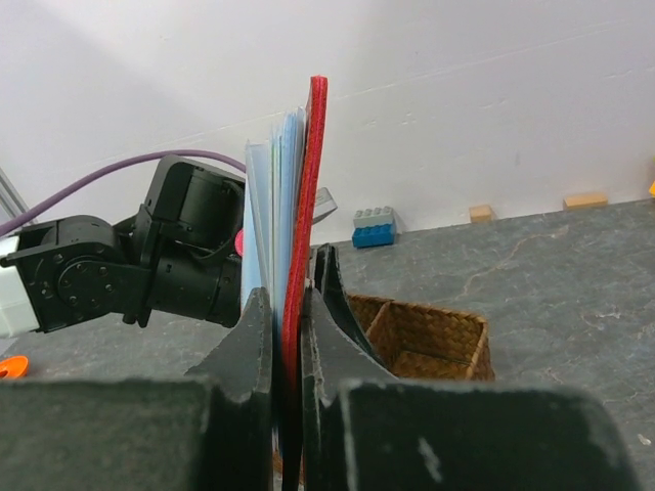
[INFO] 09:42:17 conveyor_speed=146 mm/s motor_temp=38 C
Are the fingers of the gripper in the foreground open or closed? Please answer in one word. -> Closed
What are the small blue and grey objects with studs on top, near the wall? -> They are toy building bricks.
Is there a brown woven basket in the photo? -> Yes, there is.
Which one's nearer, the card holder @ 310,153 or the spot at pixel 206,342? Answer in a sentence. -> That would be the card holder @ 310,153.
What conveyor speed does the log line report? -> The log line reports a conveyor speed of 146 mm/s.
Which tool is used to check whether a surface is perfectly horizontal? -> A spirit level
